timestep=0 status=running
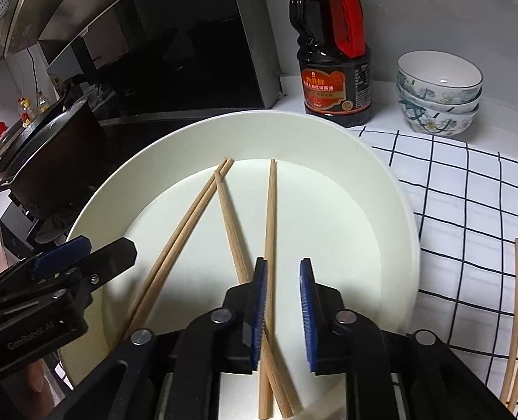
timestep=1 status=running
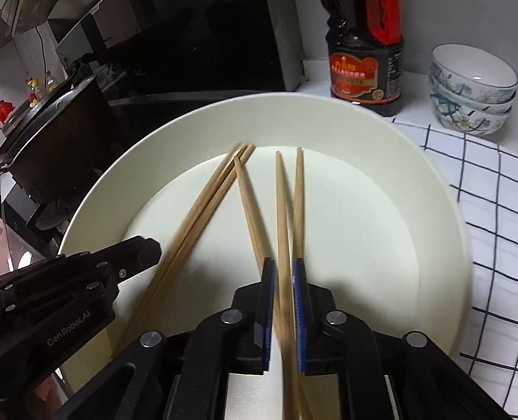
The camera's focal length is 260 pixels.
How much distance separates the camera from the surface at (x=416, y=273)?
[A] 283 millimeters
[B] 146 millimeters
B

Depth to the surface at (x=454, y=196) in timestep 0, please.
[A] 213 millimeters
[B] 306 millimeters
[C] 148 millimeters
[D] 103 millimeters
A

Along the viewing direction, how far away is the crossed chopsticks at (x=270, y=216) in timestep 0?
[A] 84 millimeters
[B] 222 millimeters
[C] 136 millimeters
B

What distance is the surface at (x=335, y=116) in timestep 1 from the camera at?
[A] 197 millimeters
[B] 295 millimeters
A

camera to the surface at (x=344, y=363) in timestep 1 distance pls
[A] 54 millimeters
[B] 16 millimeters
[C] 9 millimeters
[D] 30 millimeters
A

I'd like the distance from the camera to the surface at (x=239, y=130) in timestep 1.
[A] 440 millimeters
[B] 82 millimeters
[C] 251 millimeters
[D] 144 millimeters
C

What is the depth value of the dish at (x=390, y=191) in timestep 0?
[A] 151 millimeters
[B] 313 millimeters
A

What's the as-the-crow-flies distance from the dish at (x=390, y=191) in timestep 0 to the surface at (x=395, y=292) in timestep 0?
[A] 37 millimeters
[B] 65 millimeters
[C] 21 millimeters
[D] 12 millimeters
B

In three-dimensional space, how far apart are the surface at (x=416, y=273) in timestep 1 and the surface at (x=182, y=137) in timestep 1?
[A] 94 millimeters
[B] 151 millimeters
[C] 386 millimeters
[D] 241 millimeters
D

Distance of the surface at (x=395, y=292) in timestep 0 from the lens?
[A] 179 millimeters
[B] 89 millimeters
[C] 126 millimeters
C

